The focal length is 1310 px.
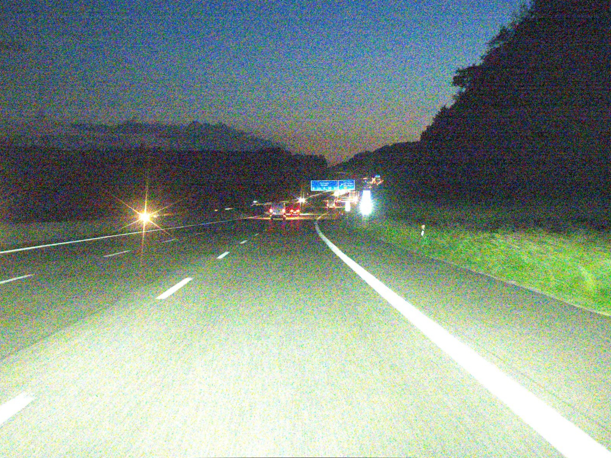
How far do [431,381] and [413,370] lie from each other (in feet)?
2.37

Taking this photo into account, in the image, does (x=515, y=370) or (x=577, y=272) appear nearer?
(x=515, y=370)

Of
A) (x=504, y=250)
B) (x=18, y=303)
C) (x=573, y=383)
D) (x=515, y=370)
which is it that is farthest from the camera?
(x=504, y=250)

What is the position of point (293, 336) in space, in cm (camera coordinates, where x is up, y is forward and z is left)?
(-128, 1565, 14)

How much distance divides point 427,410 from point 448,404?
1.22ft

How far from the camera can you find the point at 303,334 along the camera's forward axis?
52.0 feet

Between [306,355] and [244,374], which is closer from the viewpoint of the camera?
[244,374]

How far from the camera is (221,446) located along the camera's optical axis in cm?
845

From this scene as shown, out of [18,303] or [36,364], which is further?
[18,303]

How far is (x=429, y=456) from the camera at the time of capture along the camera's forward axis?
325 inches

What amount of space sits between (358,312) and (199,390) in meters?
8.50

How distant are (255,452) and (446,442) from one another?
1.34 metres

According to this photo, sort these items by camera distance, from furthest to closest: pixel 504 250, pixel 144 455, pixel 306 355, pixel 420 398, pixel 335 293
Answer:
pixel 504 250
pixel 335 293
pixel 306 355
pixel 420 398
pixel 144 455

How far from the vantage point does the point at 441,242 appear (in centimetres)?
4686

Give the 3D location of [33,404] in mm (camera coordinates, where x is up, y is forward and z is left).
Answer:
(-1357, 10183, 2121)

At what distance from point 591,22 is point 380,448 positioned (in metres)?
74.2

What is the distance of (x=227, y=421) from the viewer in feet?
31.1

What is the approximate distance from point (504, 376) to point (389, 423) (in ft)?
9.88

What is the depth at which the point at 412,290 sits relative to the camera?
80.6 ft

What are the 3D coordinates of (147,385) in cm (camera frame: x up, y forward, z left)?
(-135, 1131, 137)

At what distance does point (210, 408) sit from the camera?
10.1 meters

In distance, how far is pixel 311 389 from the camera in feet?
36.6

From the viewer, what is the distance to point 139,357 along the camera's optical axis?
13286mm
